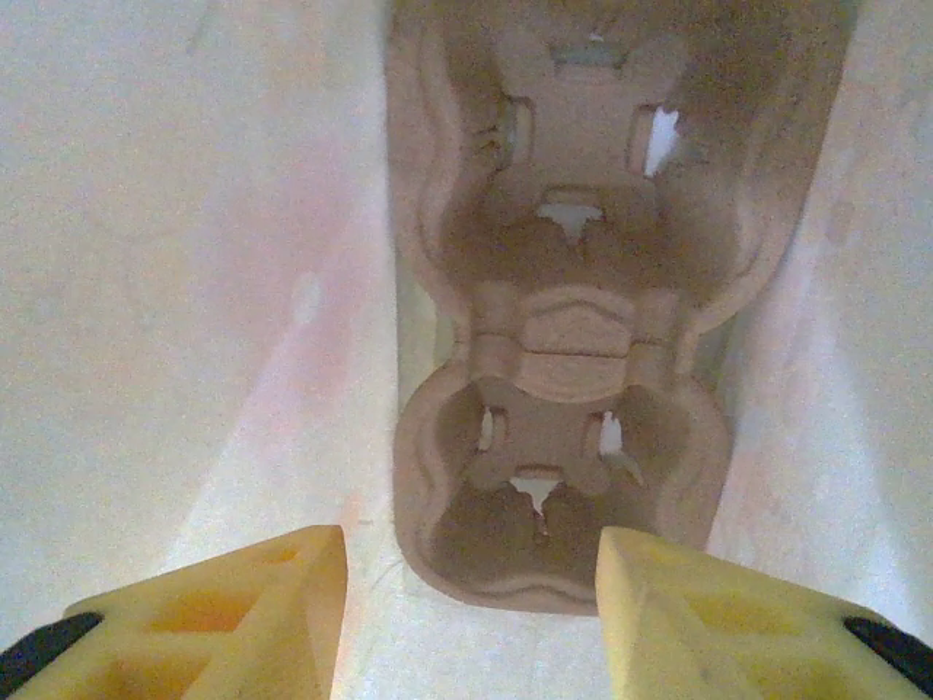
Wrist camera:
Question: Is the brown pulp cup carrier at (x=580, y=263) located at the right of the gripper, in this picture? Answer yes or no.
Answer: Yes

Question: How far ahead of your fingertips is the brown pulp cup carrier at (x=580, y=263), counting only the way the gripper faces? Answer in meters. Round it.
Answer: 0.09 meters

